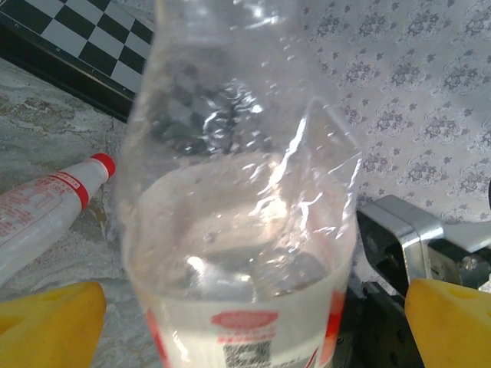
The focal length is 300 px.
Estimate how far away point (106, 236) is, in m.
0.320
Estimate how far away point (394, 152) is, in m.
0.586
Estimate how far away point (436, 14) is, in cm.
51.1
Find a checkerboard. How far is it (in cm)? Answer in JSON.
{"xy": [93, 34], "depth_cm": 38.8}
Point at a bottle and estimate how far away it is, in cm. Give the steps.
Position in the image: (40, 210)
Endpoints: (26, 183), (64, 233)
Size in pixels = √((64 − 26)² + (233 − 183)²) = 63 px
Physical size ≈ 5.1 cm
Distance from the camera = focal length × physical size / size in pixels = 300 × 5.1 / 63 = 24.3 cm
